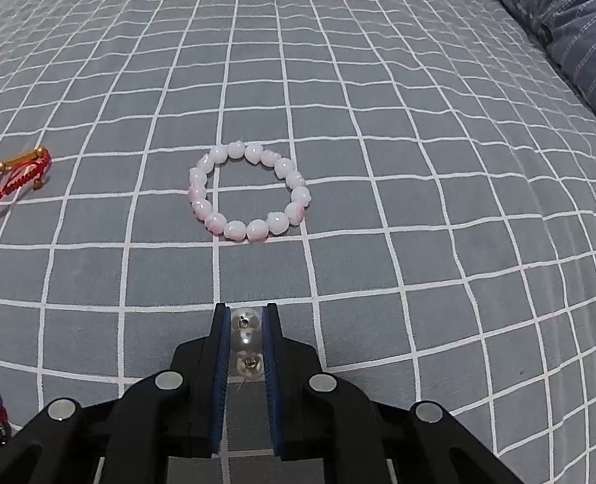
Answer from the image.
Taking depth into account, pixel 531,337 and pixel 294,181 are 7.1 in apart.
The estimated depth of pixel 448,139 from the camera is 9.5 in.
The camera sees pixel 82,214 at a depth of 6.9 in.
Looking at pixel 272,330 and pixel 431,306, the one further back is pixel 431,306.
